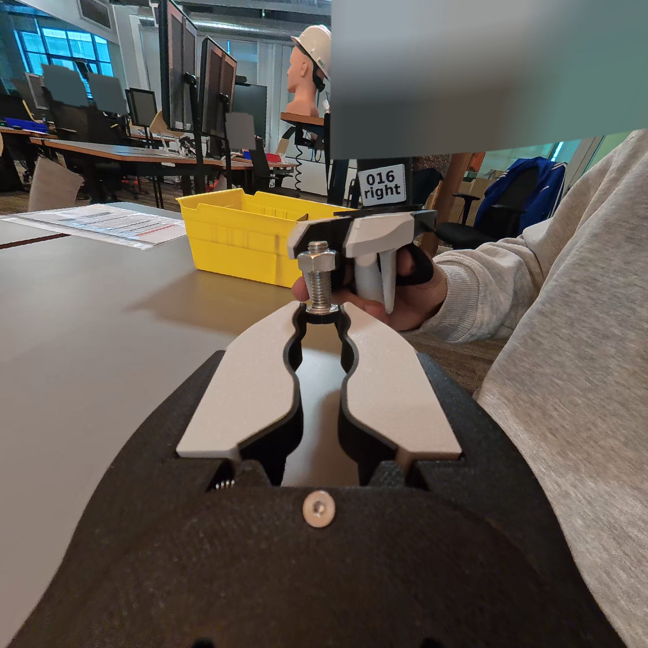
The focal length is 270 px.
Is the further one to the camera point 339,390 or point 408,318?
point 408,318

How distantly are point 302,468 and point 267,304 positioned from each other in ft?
0.77

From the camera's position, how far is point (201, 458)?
0.206 ft

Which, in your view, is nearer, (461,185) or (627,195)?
(627,195)

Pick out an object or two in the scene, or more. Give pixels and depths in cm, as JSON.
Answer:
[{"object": "steel bolt", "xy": [318, 293], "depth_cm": 12.3}, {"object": "grey table", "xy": [105, 333], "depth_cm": 27.1}, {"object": "printed sheet", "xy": [101, 224], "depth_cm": 55.1}, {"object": "yellow bin", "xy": [245, 238], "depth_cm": 38.2}, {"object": "hex nut", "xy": [316, 261], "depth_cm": 11.3}, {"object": "grey sleeve", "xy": [491, 298], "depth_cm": 28.7}]

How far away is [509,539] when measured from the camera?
0.05 m

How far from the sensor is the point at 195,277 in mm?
410

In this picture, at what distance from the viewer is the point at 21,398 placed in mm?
198

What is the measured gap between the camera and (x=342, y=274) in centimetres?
21.7

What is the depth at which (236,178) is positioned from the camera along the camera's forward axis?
12.479 feet

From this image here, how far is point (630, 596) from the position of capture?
0.416ft

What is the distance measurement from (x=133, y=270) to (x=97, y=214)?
35.3cm

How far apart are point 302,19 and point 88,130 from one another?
4.59 m

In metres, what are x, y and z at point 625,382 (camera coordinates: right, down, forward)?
(0.186, 0.036, 0.168)

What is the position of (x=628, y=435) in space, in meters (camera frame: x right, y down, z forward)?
(0.180, 0.066, 0.161)

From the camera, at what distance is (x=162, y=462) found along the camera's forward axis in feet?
0.20

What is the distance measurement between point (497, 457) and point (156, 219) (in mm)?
769

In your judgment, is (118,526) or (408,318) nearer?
(118,526)
